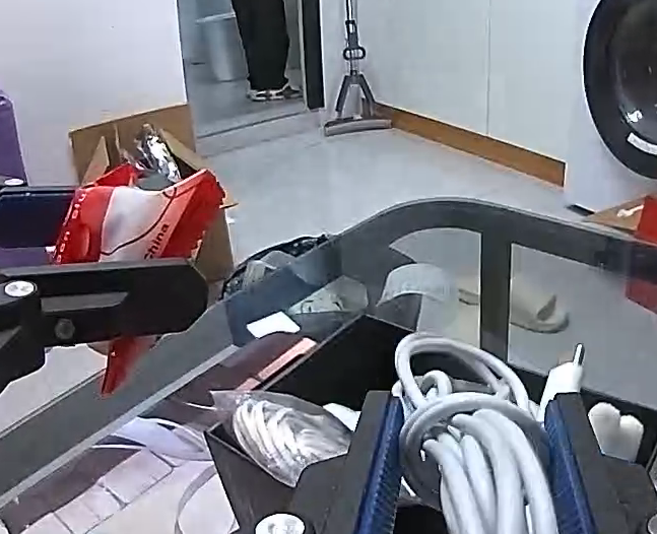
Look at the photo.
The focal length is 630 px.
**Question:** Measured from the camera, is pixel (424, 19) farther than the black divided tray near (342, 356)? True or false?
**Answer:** True.

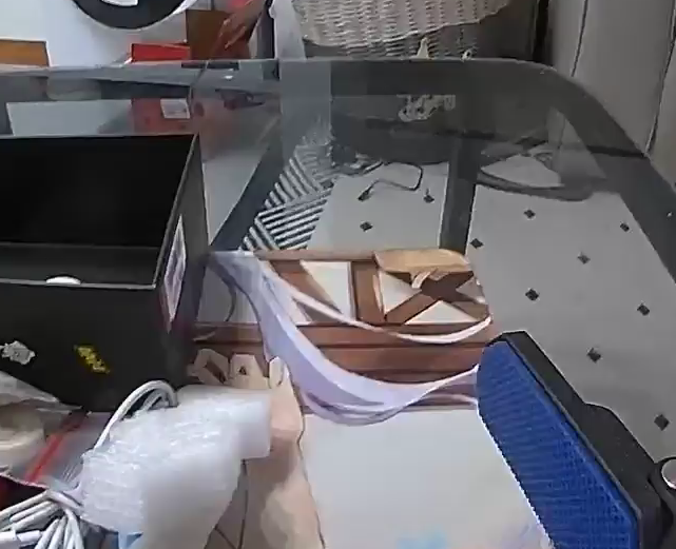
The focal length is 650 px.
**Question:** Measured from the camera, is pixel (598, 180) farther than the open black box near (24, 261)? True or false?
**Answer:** True.

